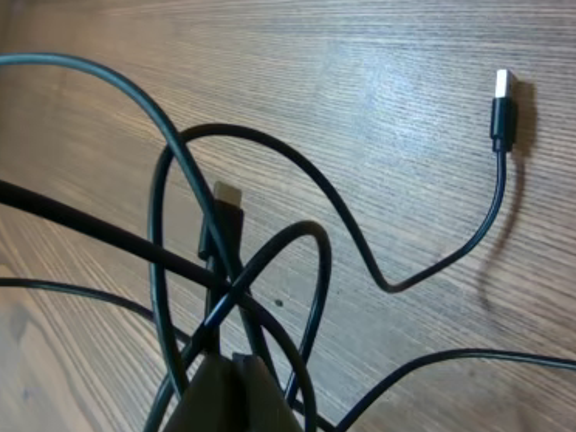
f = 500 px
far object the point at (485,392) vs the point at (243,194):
The point at (243,194).
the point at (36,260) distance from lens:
52.8 cm.
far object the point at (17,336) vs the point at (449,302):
The point at (17,336).
